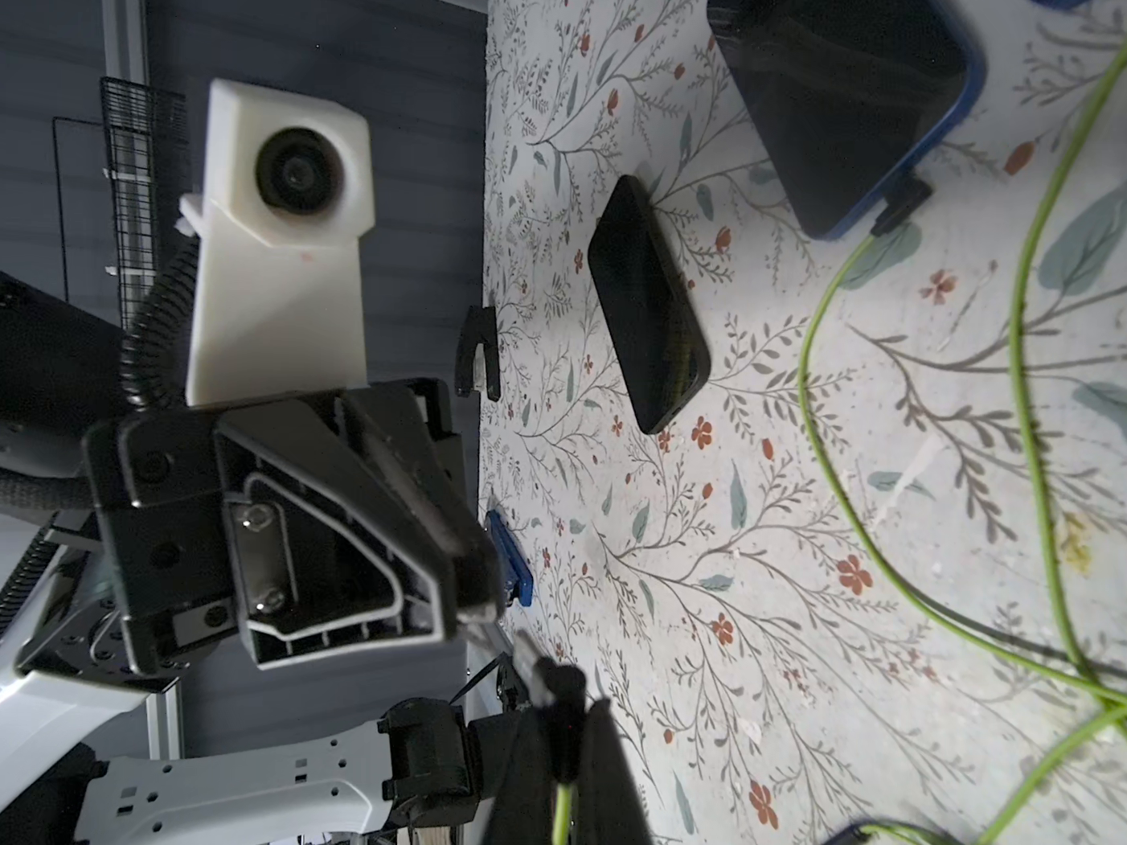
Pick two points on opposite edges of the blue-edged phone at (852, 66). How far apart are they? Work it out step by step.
True span: about 8.4 cm
Edge pixels: (749, 113), (956, 20)
Span in the image = sqrt((956 - 749)^2 + (113 - 20)^2) = 227 px
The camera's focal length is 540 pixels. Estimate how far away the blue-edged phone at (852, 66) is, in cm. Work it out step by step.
Distance = focal length * true span / span in the image = 540 * 8.4 / 227 = 20.0 cm
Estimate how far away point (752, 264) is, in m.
0.256
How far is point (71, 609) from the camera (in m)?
0.215
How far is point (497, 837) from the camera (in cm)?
6.5
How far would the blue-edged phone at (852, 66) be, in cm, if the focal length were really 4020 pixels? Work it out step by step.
Distance = focal length * true span / span in the image = 4020 * 8.4 / 227 = 148.8 cm
